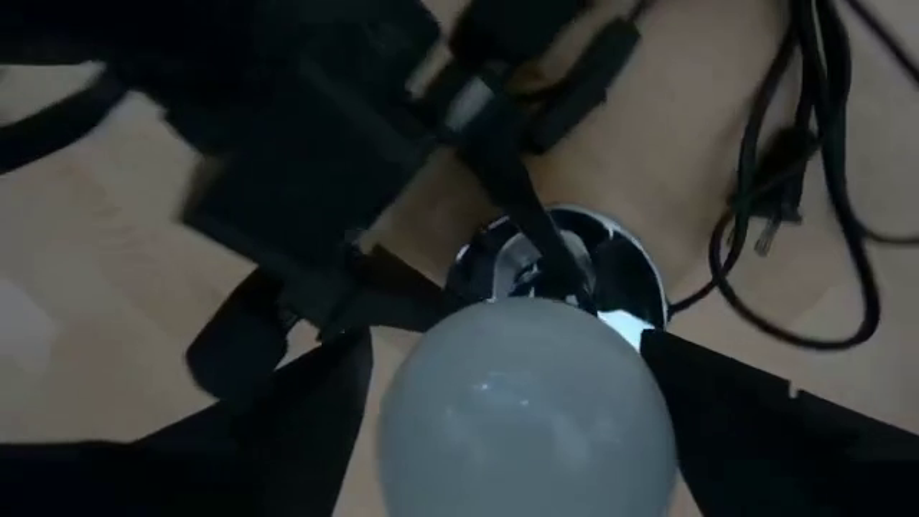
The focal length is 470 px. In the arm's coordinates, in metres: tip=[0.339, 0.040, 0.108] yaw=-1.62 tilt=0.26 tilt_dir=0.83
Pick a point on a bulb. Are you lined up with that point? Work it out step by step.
Bulb: pixel (524, 422)
Going straight down, the gripper lands at: (507, 339)
Offset right in the picture ≈ 0.006 m
Offset up in the picture ≈ -0.006 m
Picture right, in the arm's axes = (cos(yaw), sin(yaw)) = (cos(-1.62), sin(-1.62)) = (-0.049, -0.999)
Picture up, in the arm's axes = (-sin(yaw), cos(yaw)) = (0.999, -0.049)
Move = offset right × picture right + offset up × picture up = 0.006 × (-0.049, -0.999) + (-0.006) × (0.999, -0.049) = (-0.006, -0.006) m
Target = tip + move = (0.339, 0.040) + (-0.006, -0.006) = (0.333, 0.034) m
Length of the move = √((-0.006)² + (-0.006)²) = 0.008 m
Lined up (within 0.02 m)? 0.008 < 0.02, so yes
